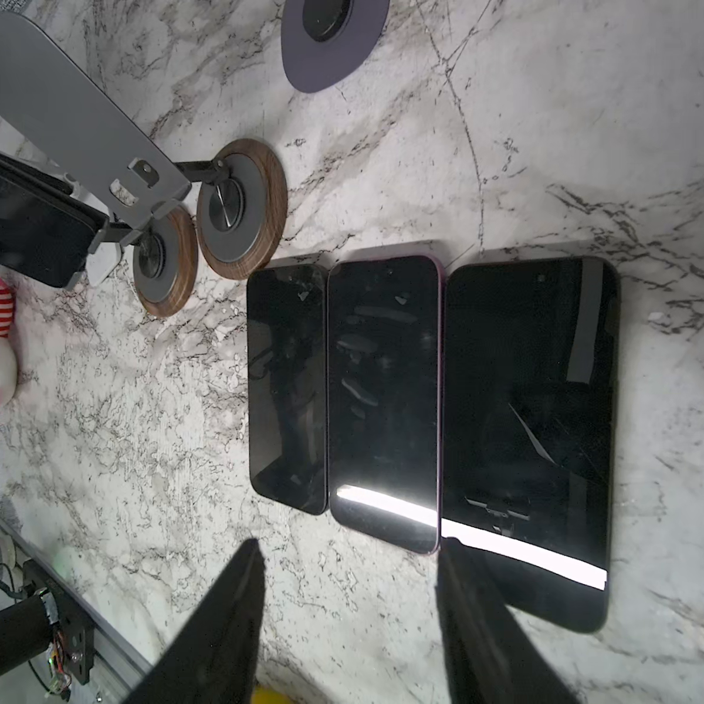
### Need the black phone located at (x=287, y=289)'s length. Give it in millimetres. Number only.
145

### Work out how far the black phone located at (x=287, y=289) is from the camera's viewpoint. Give it in millimetres. Number only.
251

